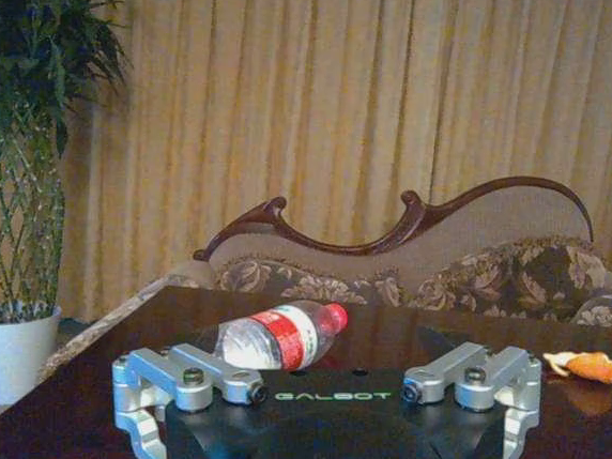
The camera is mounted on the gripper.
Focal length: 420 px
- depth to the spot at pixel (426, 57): 2171 millimetres.
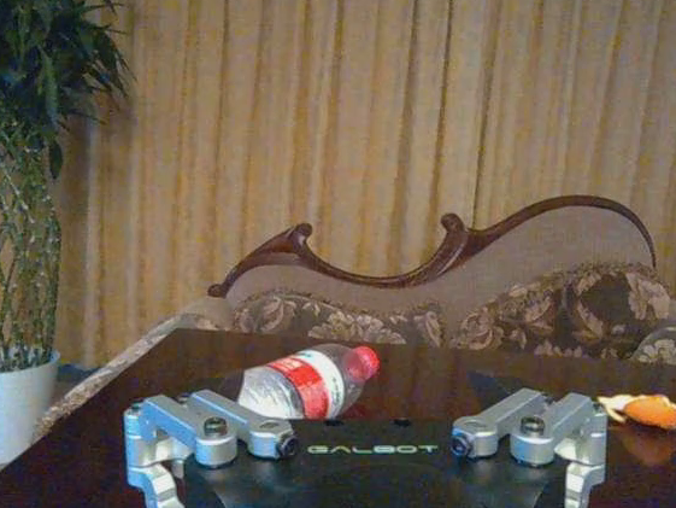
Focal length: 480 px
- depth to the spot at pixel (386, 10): 2182 millimetres.
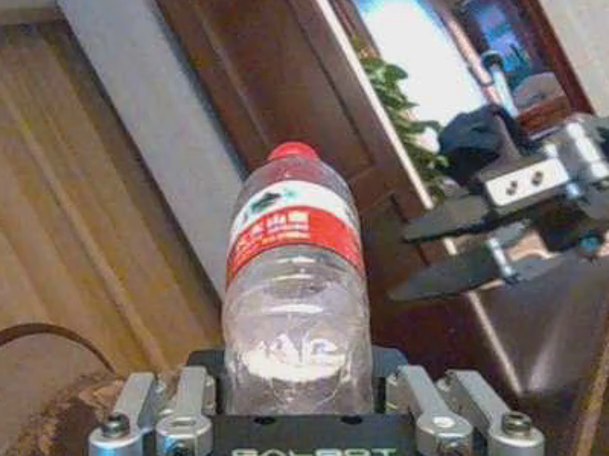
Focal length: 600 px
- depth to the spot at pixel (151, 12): 2255 millimetres.
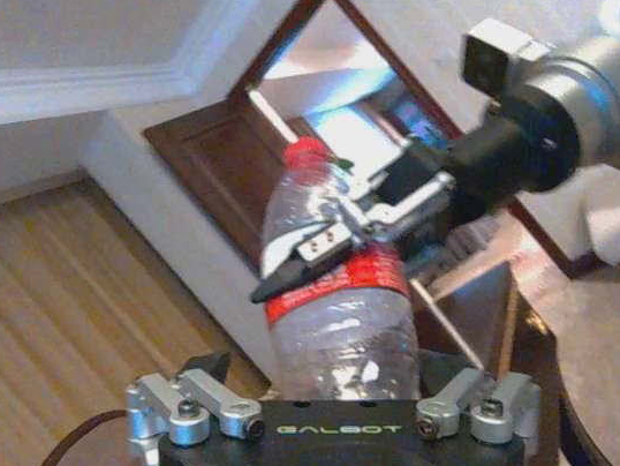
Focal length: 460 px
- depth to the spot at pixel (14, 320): 2223 millimetres.
